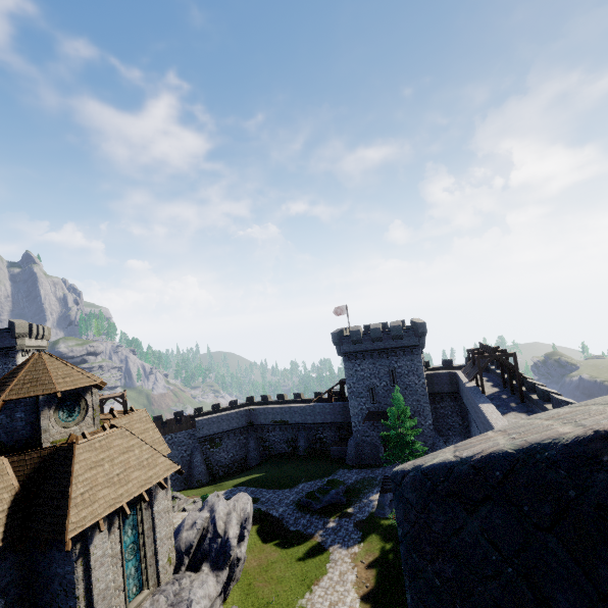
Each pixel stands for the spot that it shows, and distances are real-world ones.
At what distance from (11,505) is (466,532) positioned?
853 inches

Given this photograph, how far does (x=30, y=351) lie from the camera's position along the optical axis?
40180 mm

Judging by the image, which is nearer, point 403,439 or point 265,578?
point 265,578

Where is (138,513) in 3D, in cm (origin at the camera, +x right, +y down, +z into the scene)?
(-912, 1161, 1780)

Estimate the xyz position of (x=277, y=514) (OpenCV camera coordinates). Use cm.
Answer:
(-247, 2020, 3094)

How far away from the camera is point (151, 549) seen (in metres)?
18.2

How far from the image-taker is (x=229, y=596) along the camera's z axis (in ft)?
68.8

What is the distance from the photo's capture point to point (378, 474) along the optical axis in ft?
124

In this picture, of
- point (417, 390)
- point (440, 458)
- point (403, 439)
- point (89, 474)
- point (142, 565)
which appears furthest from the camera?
point (417, 390)

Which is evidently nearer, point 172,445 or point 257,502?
point 257,502

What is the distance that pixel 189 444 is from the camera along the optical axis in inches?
1858

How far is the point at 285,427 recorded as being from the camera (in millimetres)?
49123

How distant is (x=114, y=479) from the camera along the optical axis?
666 inches

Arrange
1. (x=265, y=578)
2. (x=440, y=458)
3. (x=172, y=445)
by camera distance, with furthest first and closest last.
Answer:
(x=172, y=445) → (x=265, y=578) → (x=440, y=458)

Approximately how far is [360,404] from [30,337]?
4188 cm

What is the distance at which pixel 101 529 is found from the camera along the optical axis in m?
15.1

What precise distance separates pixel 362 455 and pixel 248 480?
48.3ft

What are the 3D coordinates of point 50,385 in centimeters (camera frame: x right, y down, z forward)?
(-1405, 457, 1793)

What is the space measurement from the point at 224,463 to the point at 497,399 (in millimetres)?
38413

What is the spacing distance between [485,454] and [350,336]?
41.9 metres

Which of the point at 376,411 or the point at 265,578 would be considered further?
the point at 376,411

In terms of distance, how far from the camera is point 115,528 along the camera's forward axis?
16379mm

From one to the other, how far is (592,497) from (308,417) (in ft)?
163
